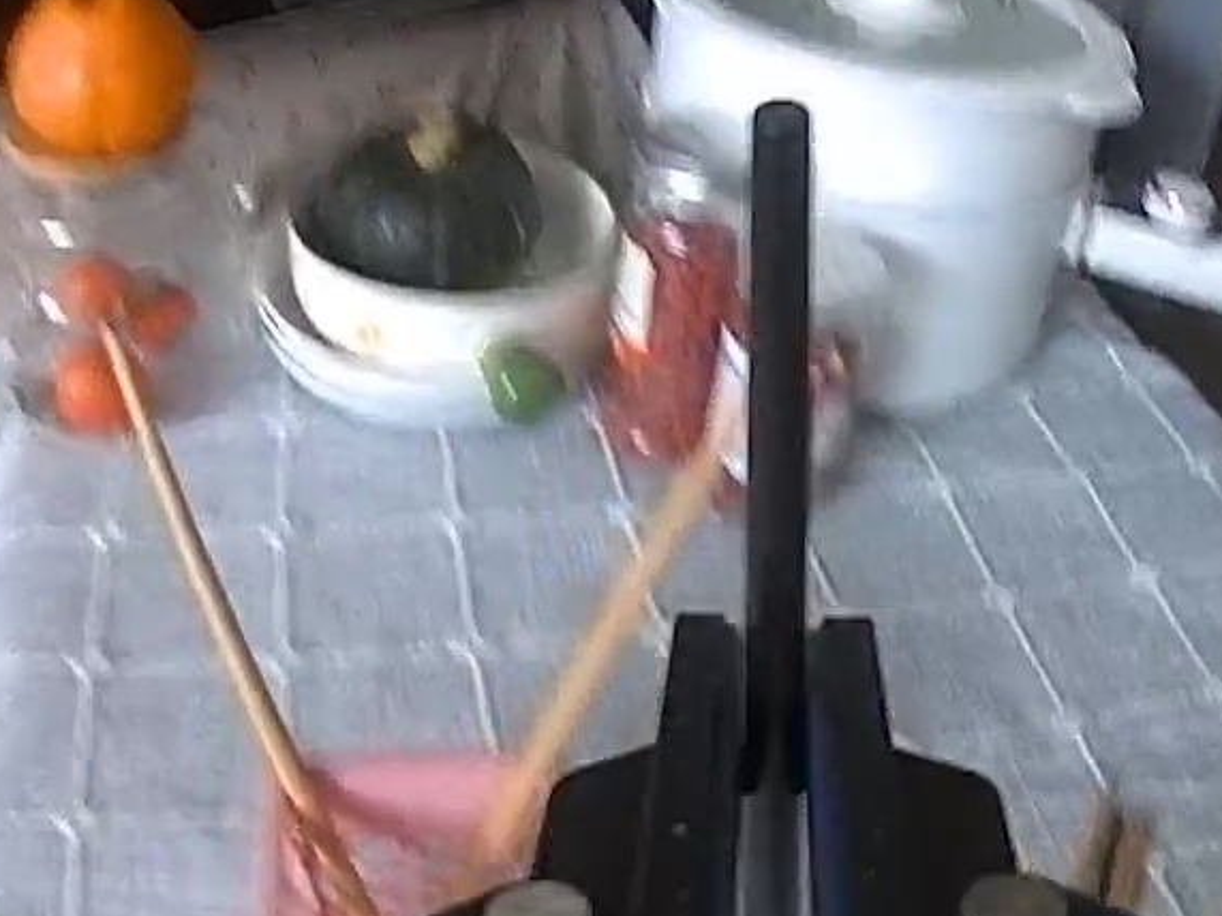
Input: If something struck the white electric pot seen at [961, 84] on its left as seen in the photo, would the white electric pot seen at [961, 84] move toward the edge or the middle of the frame?
Output: the edge
Input: Which half of the frame is the worse place to drop a tool that must not touch the white electric pot seen at [961, 84], left or right?
Output: right
